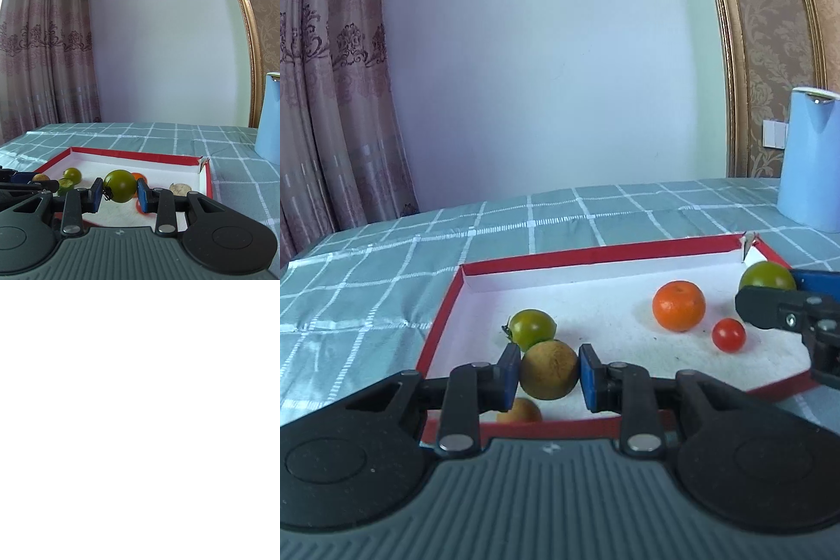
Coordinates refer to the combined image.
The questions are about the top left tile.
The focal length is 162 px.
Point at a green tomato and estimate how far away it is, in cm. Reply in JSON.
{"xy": [121, 186], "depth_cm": 13.1}
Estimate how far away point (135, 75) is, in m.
1.164
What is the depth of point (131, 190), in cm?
13.2
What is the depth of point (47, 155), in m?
0.447
